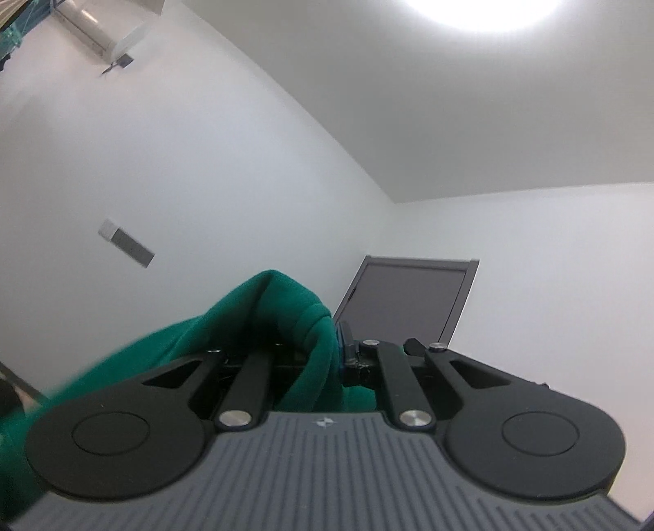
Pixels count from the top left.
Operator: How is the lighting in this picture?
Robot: Bright, with an overexposed ceiling light
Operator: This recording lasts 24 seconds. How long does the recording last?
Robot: 24 seconds
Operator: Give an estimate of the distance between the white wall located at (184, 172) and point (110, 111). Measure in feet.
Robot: 2.0
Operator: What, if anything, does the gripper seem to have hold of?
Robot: It seems to be holding a piece of green fabric.
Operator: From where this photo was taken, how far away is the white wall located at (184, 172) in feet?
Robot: 5.0
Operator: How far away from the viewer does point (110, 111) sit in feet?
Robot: 3.9
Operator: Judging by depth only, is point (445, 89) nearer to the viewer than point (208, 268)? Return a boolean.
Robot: True
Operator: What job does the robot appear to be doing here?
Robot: Handling or lifting a cloth
